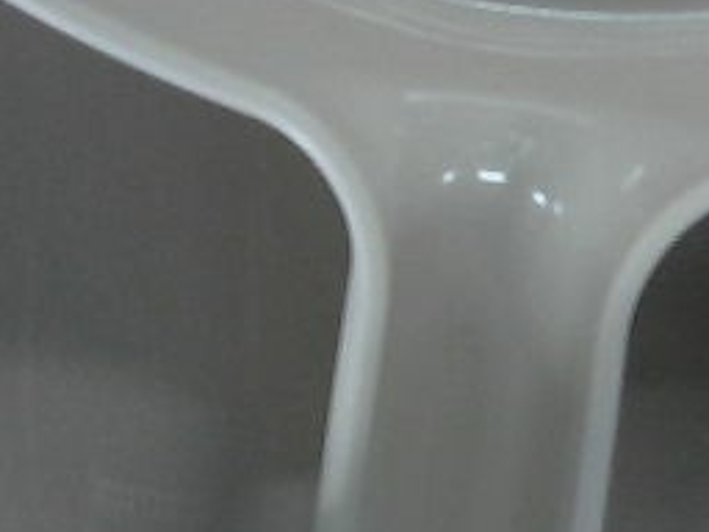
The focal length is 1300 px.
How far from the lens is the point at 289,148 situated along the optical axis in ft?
0.669

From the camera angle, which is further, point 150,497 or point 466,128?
point 150,497

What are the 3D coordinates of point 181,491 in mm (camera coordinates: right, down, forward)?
(-28, 37, 218)

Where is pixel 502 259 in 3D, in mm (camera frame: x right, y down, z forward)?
(19, -1, 163)

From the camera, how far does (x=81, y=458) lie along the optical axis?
218mm

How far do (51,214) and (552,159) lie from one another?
8.5cm

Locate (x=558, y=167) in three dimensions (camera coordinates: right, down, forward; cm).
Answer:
(2.6, -1.2, 16.2)

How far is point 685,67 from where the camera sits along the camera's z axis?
0.597 ft

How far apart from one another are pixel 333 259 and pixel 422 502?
0.054 meters

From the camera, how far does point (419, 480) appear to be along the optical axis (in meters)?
0.165

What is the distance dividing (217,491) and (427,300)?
7.2 cm

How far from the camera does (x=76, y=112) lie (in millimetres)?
204

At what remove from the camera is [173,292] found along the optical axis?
210 millimetres

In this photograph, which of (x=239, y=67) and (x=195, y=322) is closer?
(x=239, y=67)

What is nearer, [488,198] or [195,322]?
[488,198]

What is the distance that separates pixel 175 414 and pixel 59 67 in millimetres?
57

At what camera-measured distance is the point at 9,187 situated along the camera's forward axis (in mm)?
207

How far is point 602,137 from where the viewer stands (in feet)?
0.530

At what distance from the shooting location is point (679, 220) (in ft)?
0.523
